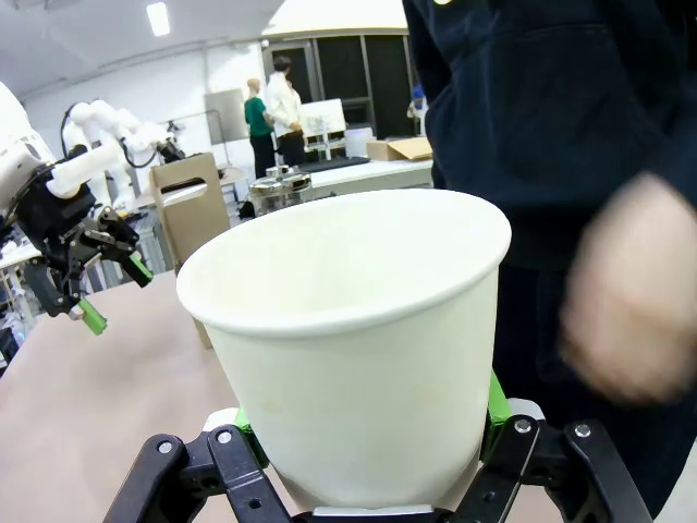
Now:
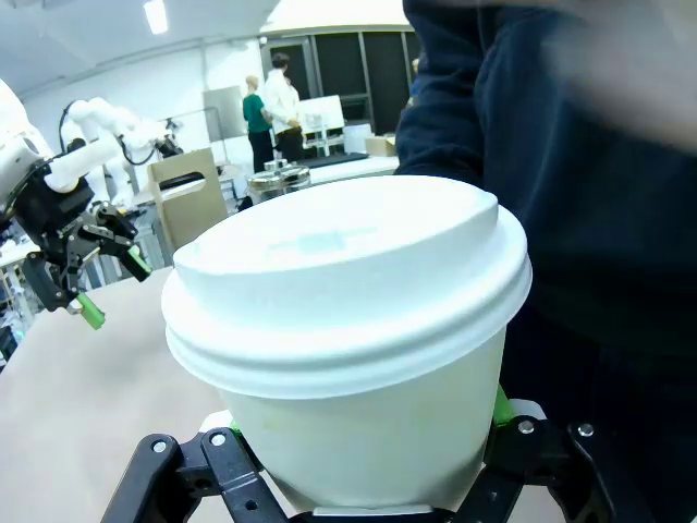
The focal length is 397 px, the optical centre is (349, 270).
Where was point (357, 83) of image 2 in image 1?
[359, 86]
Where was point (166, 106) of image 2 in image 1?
[167, 108]
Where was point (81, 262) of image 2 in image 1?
[82, 267]
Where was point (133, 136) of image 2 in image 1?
[134, 139]
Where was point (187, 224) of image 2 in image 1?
[189, 230]
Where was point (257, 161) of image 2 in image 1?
[258, 165]
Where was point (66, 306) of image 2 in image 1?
[68, 312]
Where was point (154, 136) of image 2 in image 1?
[155, 139]
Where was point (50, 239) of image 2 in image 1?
[52, 244]
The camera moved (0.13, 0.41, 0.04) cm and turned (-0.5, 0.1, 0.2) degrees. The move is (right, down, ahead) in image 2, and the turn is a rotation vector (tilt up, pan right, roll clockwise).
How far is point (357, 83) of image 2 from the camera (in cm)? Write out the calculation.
In image 1: (359, 86)
Lens distortion: too large to triangulate
Depth: about 635.2 cm
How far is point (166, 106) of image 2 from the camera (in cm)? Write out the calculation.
In image 1: (167, 108)
Lens distortion: too large to triangulate
Depth: about 527.9 cm
